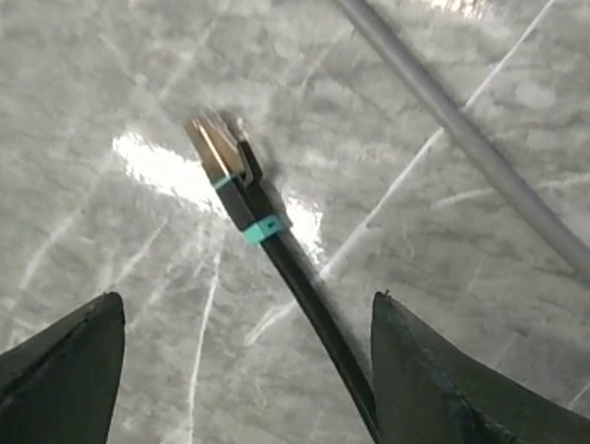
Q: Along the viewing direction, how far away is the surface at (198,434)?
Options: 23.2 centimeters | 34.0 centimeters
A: 23.2 centimeters
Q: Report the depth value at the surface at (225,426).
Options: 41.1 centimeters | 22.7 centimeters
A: 22.7 centimeters
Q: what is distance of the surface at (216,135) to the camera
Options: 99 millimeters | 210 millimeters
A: 210 millimeters
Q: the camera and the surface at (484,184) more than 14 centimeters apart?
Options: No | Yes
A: Yes
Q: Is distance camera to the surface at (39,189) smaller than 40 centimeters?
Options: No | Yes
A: Yes
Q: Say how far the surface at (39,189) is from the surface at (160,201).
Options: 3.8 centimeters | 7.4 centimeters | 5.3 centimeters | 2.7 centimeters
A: 5.3 centimeters
